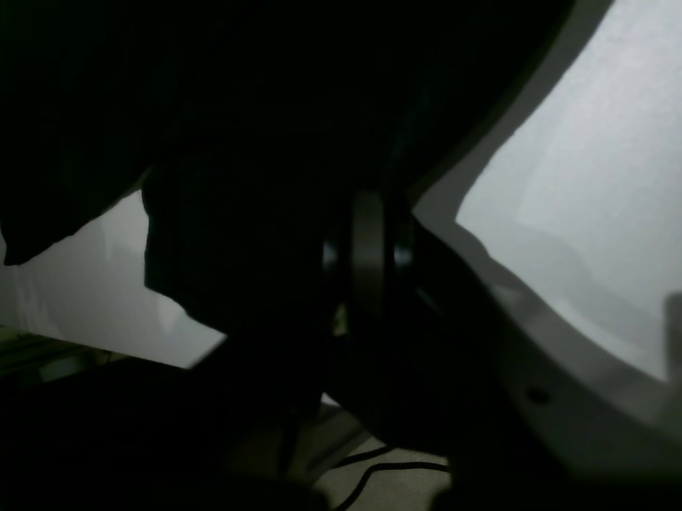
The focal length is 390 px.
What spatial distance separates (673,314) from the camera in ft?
0.242

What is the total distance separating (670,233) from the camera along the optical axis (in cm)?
7.2

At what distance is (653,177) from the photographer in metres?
0.073

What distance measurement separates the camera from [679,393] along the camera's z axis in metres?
0.075

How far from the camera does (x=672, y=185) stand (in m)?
0.071
